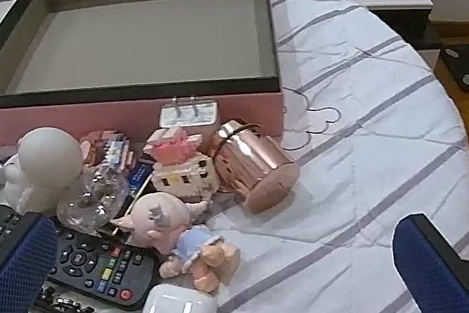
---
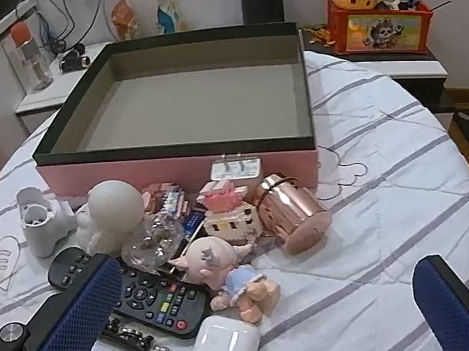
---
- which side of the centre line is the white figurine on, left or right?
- Left.
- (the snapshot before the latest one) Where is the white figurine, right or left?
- Left.
